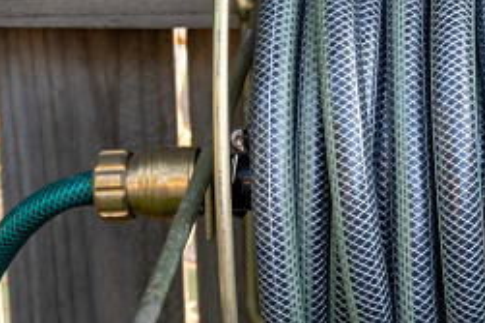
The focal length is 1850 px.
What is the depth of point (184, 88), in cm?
89.2
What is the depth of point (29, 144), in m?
0.902
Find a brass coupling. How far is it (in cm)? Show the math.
Pixel: (142, 182)
Edges: (95, 196), (196, 161)
Apparent size = sqrt((196 - 95)^2 + (196 - 161)^2) = 107 px
Physical size: about 4.0 cm
Distance = focal length * physical size / apparent size = 1850 * 4.0 / 107 = 69.2 cm
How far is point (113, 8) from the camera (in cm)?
86.2
